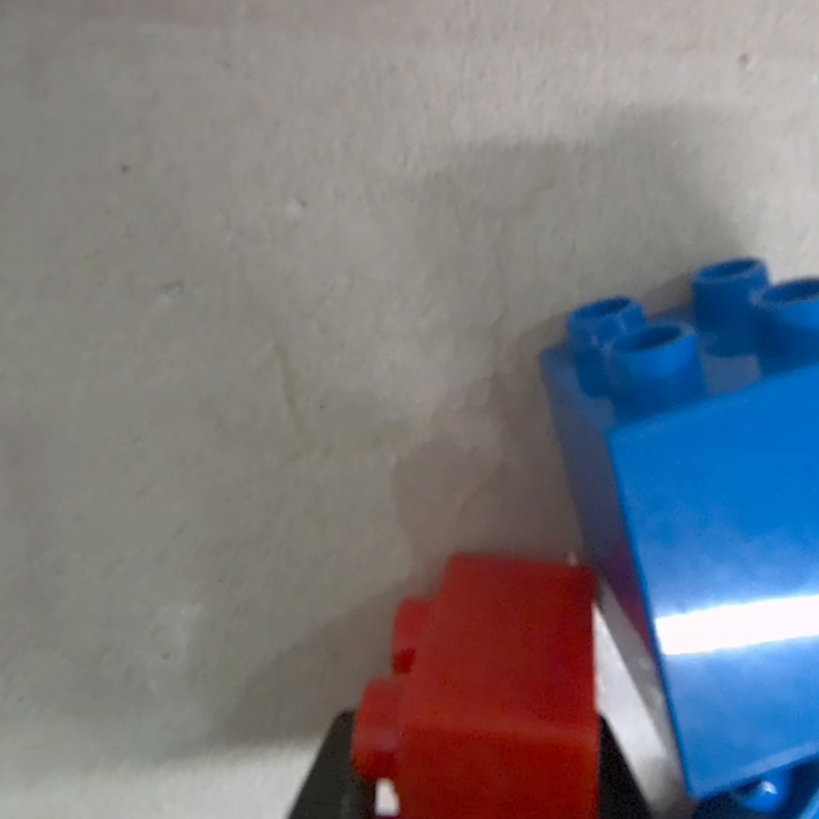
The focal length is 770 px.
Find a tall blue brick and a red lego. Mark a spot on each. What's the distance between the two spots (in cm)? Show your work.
Tall blue brick: pixel (744, 414), depth ≈ 7.5 cm
Red lego: pixel (477, 729), depth ≈ 7.3 cm
Difference across the image ≈ 3.8 cm
Depth difference = 7.5 − 7.3 = 0.2 cm
Straight-line distance = √(difference across the image² + depth difference²) = √(3.8² + 0.2²) = 3.8 cm
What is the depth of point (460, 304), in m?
0.10
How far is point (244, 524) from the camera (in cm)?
10.1
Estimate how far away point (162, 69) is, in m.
0.09
